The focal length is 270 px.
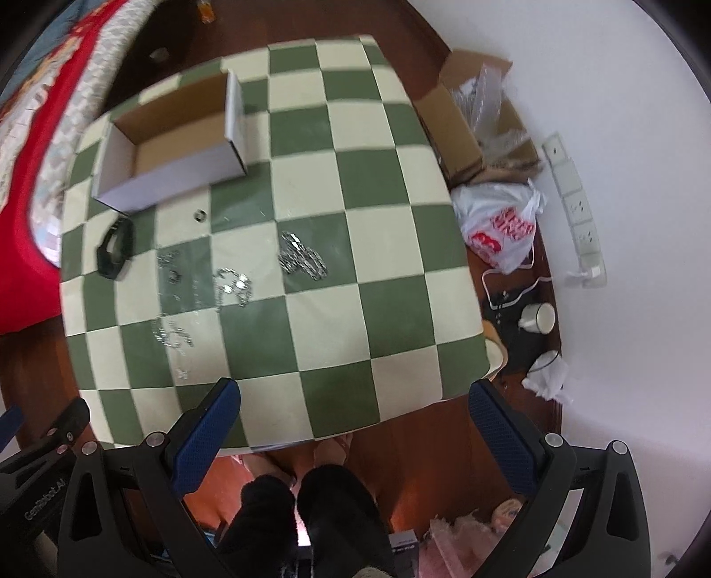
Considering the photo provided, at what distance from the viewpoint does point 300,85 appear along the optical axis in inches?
11.16

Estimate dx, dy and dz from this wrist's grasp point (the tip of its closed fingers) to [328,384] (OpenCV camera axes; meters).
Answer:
(-0.027, 0.049, 0.148)

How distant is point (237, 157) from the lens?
0.771 ft

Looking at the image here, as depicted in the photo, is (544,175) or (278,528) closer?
(278,528)

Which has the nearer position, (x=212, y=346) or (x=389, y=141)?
(x=212, y=346)

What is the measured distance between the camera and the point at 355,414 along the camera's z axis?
27.9cm

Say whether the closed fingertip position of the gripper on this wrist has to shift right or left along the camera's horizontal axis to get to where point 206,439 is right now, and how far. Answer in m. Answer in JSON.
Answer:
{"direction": "left", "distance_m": 0.051}

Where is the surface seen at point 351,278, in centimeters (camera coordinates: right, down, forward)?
(-0.2, -2.4, 28.4)

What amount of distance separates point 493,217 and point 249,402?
673 mm

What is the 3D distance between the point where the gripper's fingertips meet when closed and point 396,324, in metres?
0.165

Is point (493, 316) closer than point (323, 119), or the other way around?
point (323, 119)

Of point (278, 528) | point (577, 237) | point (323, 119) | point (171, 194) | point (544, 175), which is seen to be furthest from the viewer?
point (544, 175)

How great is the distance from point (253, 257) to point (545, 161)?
0.845 meters

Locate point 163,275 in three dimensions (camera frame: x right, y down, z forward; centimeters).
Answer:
(-21.7, -3.1, 25.8)

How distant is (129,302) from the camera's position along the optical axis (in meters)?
0.250

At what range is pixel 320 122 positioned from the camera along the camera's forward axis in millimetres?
285

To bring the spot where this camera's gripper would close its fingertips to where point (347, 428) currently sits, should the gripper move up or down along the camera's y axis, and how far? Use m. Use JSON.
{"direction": "down", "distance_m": 0.101}

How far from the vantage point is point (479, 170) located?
621 mm

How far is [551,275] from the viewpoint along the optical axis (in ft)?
2.382

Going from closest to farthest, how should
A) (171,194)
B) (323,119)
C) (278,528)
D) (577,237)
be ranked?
(171,194)
(323,119)
(278,528)
(577,237)

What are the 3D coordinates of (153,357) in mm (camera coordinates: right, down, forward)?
(-233, 64, 253)

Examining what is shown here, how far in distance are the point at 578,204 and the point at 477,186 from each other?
1.022 feet

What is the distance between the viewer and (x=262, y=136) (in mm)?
276

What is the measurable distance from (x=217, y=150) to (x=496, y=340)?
438mm

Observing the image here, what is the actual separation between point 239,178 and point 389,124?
0.650ft

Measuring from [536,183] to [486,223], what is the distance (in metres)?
0.294

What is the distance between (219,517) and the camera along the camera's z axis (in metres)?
0.650
